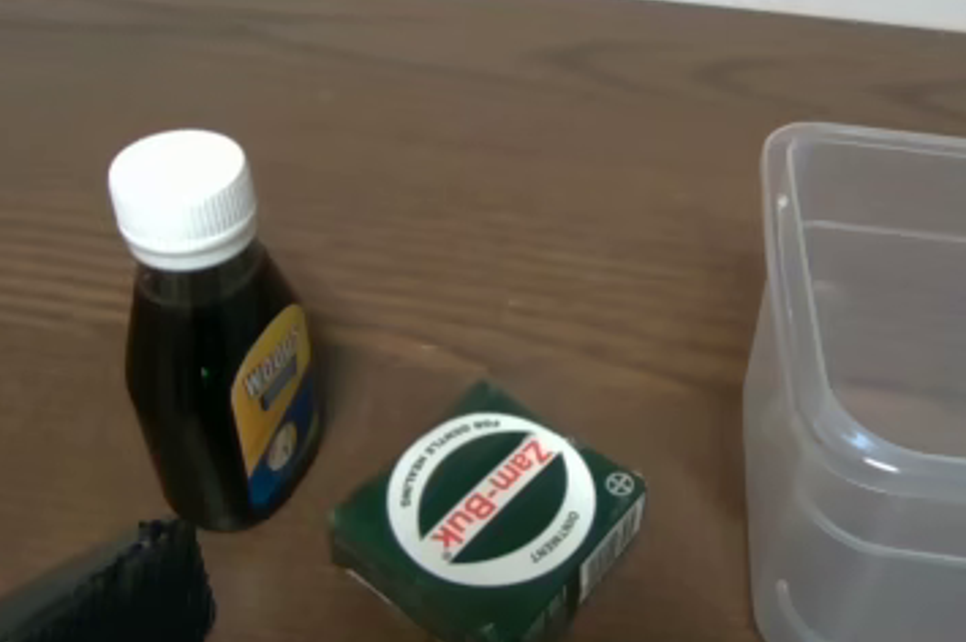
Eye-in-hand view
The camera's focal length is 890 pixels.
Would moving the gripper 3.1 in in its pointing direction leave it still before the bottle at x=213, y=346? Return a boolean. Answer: true
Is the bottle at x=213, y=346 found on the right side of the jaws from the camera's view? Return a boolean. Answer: false
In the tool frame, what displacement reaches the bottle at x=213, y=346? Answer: left 3.7 in, down 1.7 in and forward 4.4 in
